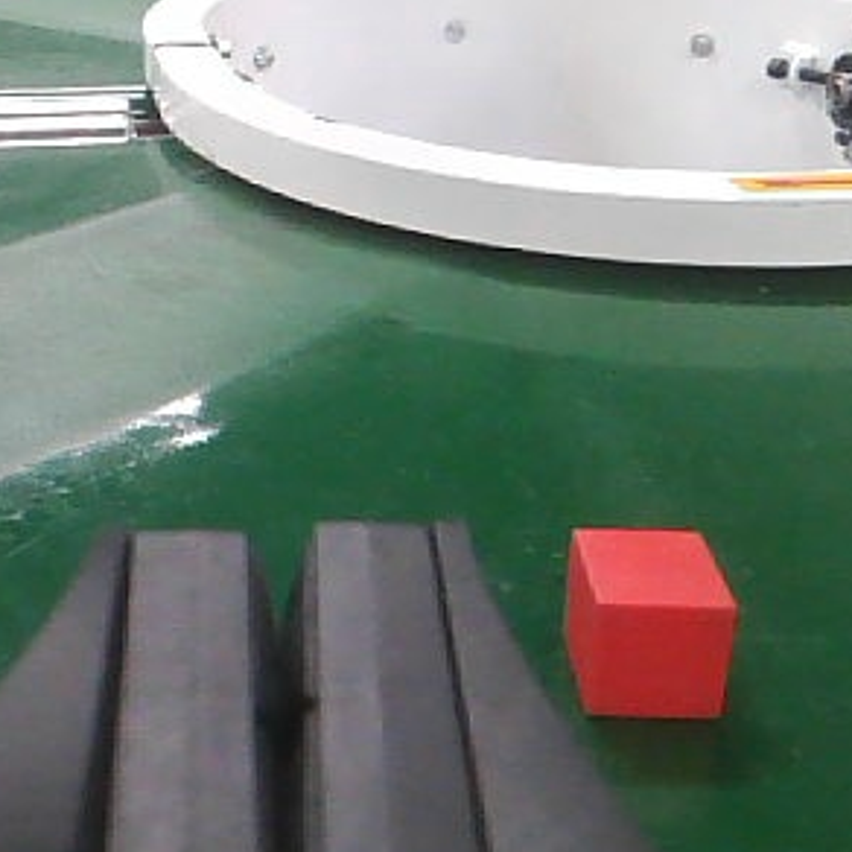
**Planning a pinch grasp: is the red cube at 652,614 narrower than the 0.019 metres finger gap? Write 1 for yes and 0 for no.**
0

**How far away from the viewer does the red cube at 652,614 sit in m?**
Around 0.360 metres.

